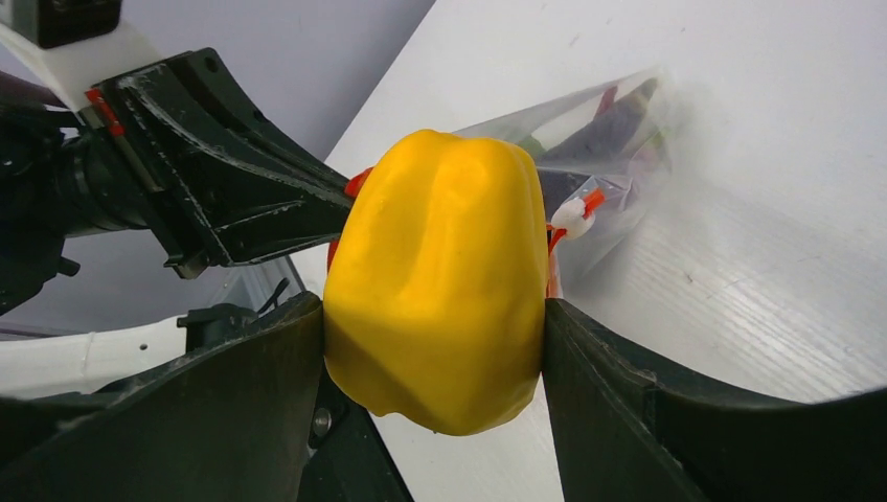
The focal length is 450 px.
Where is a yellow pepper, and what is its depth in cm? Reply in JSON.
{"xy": [437, 276], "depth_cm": 11.9}
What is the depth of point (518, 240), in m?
0.122
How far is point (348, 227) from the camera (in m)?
0.127
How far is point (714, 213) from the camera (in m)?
0.325
